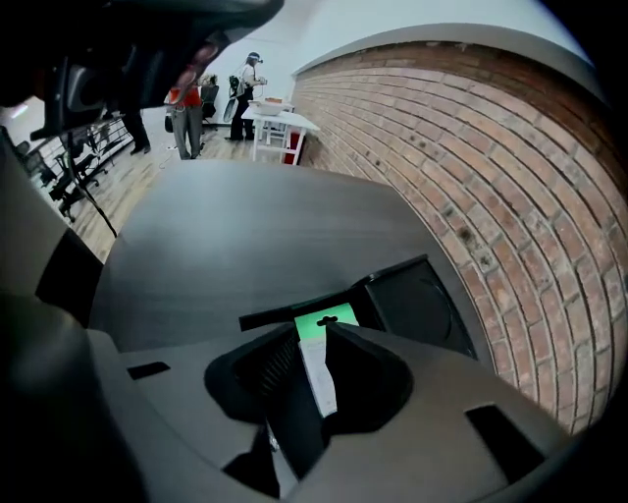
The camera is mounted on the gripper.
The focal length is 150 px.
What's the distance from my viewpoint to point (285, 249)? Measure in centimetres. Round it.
23 cm, roughly.

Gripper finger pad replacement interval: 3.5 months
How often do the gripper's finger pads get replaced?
Every 3.5 months

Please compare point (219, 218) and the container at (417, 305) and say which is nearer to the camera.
The container at (417, 305) is nearer.

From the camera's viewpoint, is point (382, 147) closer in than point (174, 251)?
Nope.

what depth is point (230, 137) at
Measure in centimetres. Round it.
Looks like 240 cm.

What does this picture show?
A fisheye view from a gripper holding a green and white item over a dark tabletop, with a brick wall to the right and people in the background.

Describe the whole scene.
A gripper's two black fingers hold a flat green and white item above a dark table, with a black tray-like object just beyond it. A brick wall runs along the right side. Further back are people standing, a white table with things on it, and office-type chairs on a wood-look floor.

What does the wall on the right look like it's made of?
It looks like reddish brick with mortar joints.

